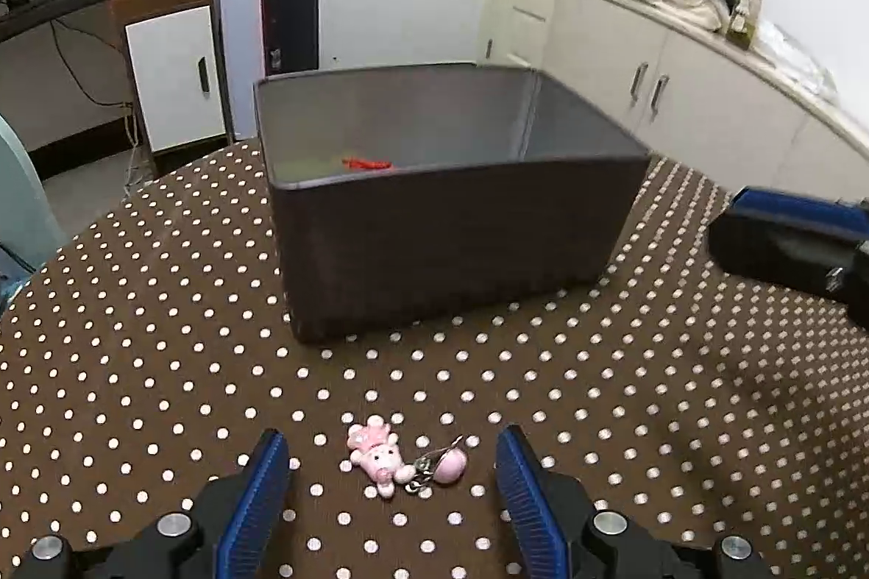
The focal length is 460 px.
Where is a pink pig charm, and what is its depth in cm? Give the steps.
Position in the image: (374, 446)
Edges: (362, 468), (397, 439)
Span in pixels = √((397 - 362)² + (468 - 439)²) = 45 px
Actual span ≈ 1.3 cm
Distance from the camera = focal length × actual span / span in pixels = 460 × 1.3 / 45 = 13.3 cm
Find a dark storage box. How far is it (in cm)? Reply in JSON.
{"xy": [509, 191], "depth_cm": 13.6}
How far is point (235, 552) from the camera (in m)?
0.072
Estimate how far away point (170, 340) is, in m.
0.160
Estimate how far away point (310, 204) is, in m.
0.118
